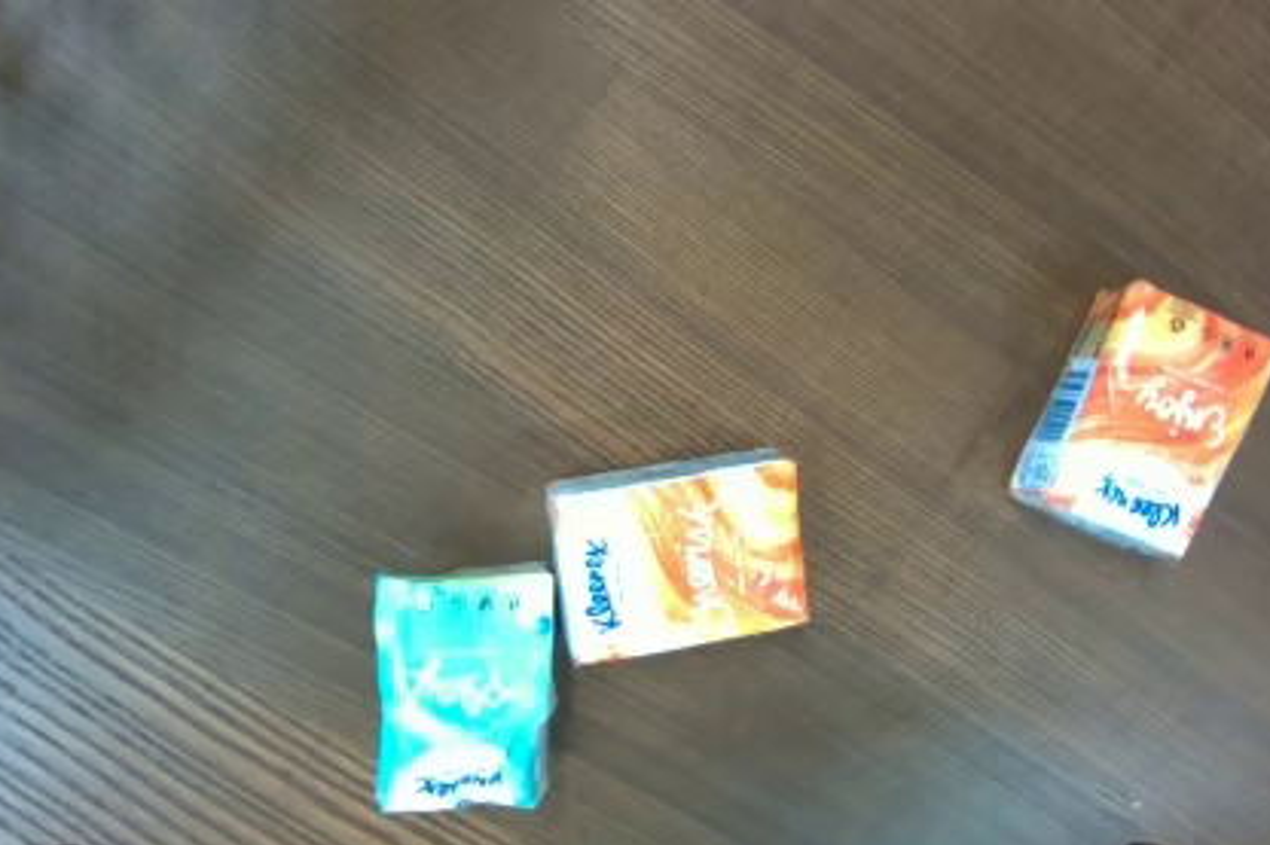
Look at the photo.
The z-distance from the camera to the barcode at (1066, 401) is 31 cm.
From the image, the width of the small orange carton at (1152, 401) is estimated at 6 cm.
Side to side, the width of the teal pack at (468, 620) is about 5 cm.
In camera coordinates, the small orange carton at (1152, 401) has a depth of 30 cm.
